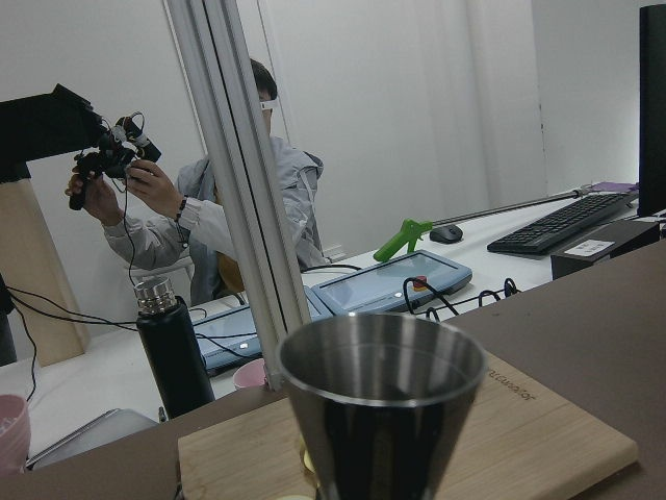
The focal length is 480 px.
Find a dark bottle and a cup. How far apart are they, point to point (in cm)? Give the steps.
Dark bottle: pixel (162, 323), depth ~ 65.2 cm
Cup: pixel (15, 421), depth ~ 63.6 cm
Offset across the image ~ 22.9 cm
Depth offset = 65.2 - 63.6 = 1.6 cm
Straight-line distance = sqrt(offset across the image**2 + depth offset**2) = sqrt(22.9**2 + 1.6**2) = 23.0 cm
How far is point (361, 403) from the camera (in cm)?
15.6
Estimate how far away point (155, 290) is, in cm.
65.9
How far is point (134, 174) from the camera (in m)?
1.063
